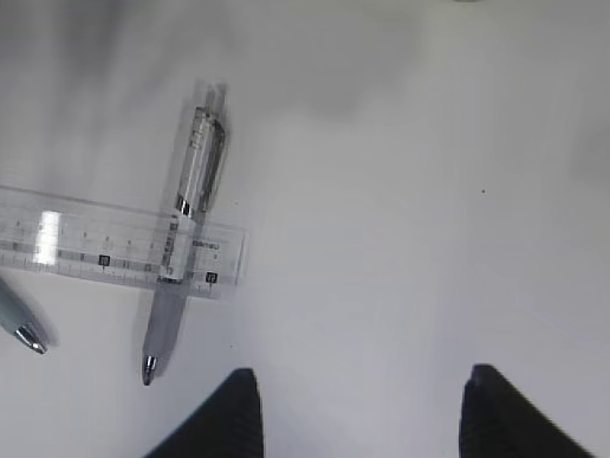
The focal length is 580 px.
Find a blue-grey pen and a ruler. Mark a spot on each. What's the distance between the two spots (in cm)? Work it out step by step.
Blue-grey pen: pixel (203, 154), depth ≈ 28.0 cm
Ruler: pixel (83, 239), depth ≈ 27.6 cm
Gap across the image ≈ 6.9 cm
Depth gap = 28.0 - 27.6 = 0.4 cm
Total distance = sqrt(gap across the image^2 + depth gap^2) = sqrt(6.9^2 + 0.4^2) = 6.9 cm
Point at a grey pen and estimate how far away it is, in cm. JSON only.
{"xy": [4, 304], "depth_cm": 27.9}
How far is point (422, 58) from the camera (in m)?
0.30
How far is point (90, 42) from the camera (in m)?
0.28
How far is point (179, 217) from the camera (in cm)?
28.2
